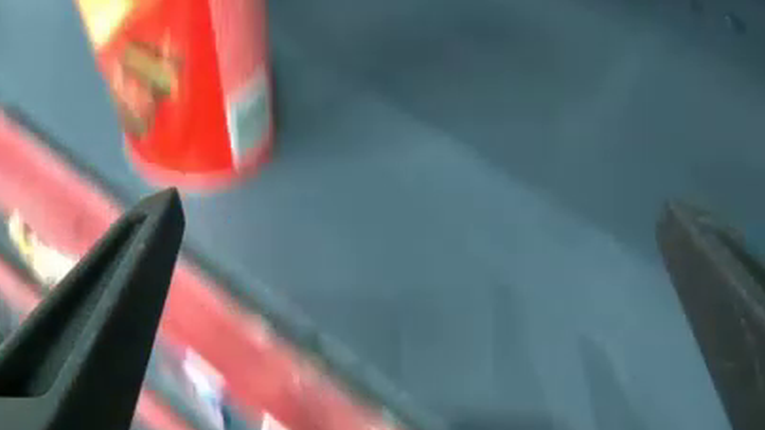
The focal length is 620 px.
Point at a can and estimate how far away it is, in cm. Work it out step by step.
Position in the image: (165, 31)
Edge pixels: (89, 41), (266, 30)
Size in pixels = √((266 - 89)² + (41 - 30)²) = 177 px
Actual size ≈ 6.2 cm
Distance = focal length · actual size / size in pixels = 620 · 6.2 / 177 = 21.7 cm
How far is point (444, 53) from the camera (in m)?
0.337
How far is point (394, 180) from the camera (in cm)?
29.2
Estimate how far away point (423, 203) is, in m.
0.287
